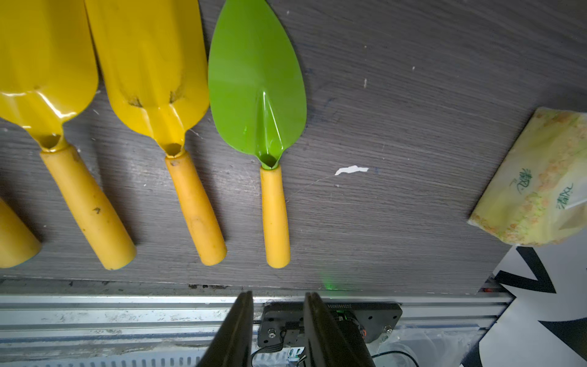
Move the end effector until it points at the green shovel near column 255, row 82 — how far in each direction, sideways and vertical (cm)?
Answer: Left 2.2 centimeters, up 8.4 centimeters.
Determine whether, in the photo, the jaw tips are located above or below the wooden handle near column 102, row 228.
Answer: Below.
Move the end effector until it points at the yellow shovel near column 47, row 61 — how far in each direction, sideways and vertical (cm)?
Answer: Left 13.5 centimeters, up 9.4 centimeters.
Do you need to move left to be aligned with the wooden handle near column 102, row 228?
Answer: Yes.
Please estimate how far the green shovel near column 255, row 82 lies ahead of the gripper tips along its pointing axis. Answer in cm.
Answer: 9.4 centimeters.
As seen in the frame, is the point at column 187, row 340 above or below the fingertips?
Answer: Below.
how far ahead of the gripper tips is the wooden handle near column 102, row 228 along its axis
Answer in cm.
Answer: 6.1 centimeters.
